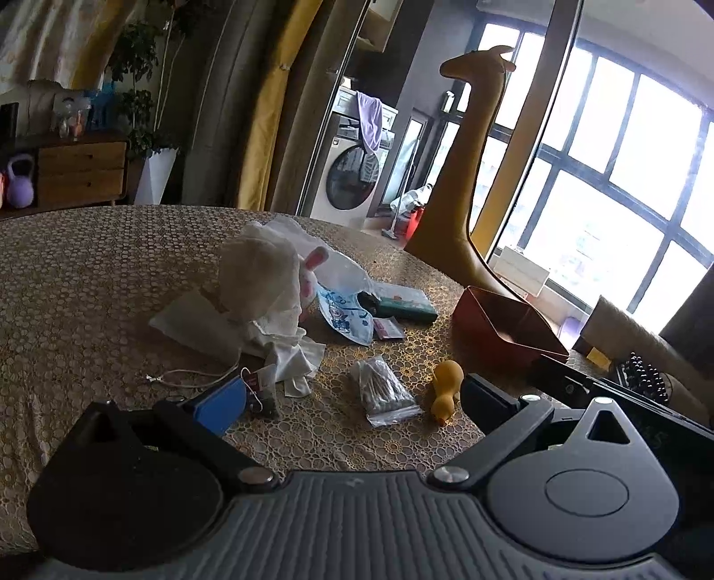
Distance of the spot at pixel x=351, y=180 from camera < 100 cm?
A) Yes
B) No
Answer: B)
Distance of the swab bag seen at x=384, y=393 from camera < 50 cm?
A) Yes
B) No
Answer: A)
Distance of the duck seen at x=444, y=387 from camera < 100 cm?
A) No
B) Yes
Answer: B)
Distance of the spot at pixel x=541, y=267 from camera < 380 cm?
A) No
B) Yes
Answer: B)
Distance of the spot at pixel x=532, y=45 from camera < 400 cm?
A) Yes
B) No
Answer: A)
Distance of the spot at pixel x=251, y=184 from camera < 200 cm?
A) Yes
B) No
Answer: A)
